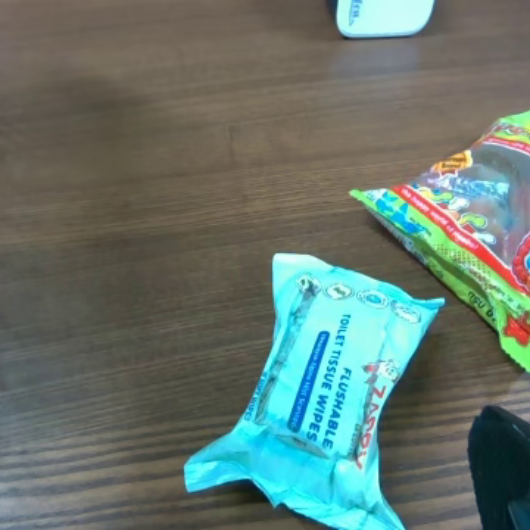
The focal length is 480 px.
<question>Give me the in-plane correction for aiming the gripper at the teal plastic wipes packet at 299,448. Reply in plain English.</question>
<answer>Needs 3 centimetres right and 6 centimetres down to point at the teal plastic wipes packet at 299,448.</answer>
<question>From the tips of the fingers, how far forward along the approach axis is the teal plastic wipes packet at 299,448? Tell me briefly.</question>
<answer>Close to 5 centimetres.</answer>
